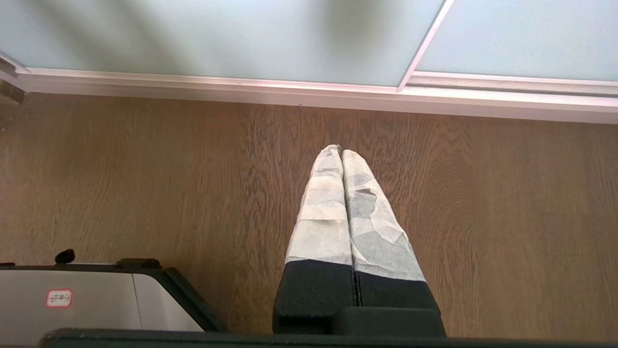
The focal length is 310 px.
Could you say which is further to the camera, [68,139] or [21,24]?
[68,139]

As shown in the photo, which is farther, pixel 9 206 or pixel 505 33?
pixel 9 206

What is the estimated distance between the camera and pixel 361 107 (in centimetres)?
71.6

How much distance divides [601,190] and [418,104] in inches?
17.90

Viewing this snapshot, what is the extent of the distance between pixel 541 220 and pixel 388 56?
0.495m

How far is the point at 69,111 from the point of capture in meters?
0.721

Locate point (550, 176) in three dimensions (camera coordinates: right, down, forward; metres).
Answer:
(0.538, 0.004, 0.693)

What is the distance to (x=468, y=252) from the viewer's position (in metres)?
0.658

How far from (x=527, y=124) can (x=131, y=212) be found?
3.012 feet

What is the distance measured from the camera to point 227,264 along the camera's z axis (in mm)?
650

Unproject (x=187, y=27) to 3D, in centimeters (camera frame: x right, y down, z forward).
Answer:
(-20.3, -24.0, 50.3)

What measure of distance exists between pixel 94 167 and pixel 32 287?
36.0 centimetres

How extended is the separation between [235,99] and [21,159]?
1.659 ft

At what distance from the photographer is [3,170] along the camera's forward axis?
69.0 cm

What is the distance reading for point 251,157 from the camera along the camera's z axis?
700 mm

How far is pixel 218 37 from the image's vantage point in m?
0.526

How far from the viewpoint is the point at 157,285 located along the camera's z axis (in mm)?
408

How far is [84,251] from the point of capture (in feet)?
2.150

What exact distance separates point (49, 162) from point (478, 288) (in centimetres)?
98.1

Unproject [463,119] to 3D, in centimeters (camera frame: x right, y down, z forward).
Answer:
(35.1, -12.7, 71.6)

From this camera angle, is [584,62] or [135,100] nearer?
[584,62]
